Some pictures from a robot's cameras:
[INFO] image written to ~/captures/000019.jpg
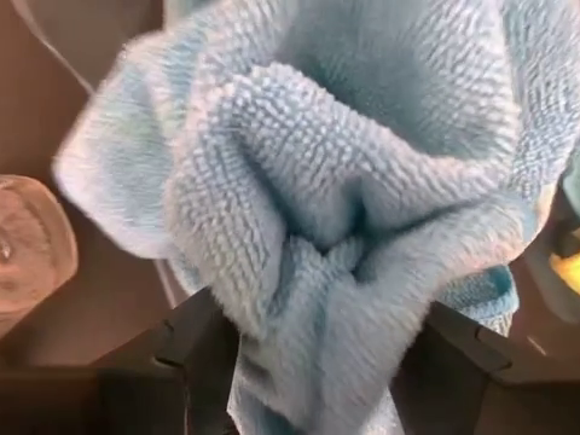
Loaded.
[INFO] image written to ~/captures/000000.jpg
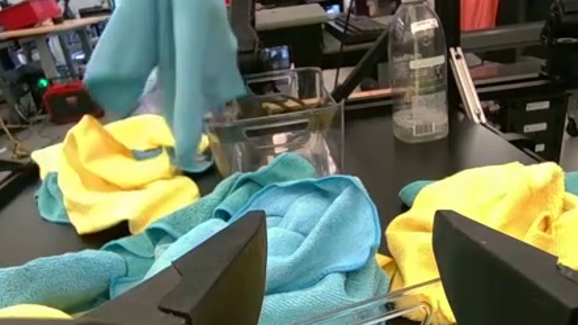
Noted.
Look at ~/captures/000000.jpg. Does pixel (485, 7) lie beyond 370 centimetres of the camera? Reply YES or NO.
NO

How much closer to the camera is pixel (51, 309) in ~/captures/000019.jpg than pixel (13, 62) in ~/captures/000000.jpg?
389.6 centimetres

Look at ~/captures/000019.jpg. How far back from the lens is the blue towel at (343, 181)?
7.7 centimetres

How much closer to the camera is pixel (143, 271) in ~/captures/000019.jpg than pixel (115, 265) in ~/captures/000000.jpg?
12.6 centimetres

